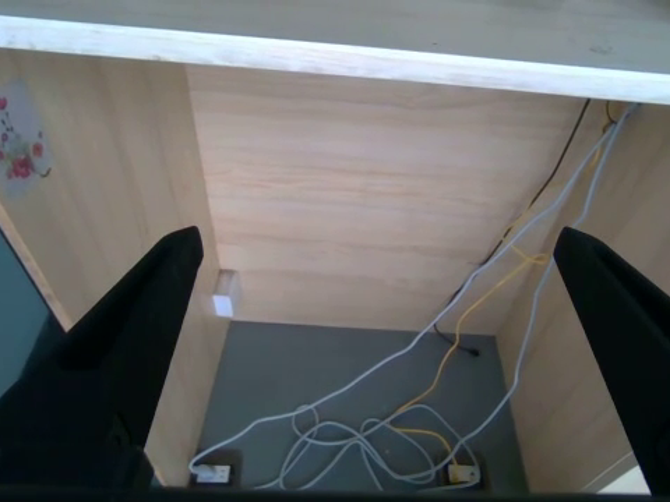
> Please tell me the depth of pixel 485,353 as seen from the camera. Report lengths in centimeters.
126.1 cm.
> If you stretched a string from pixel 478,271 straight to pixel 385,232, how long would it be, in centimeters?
25.6 cm.
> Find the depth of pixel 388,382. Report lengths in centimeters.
120.5 cm.
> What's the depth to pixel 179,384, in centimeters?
90.2 cm.
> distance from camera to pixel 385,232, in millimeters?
1057 mm.
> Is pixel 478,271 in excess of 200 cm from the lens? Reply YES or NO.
NO.
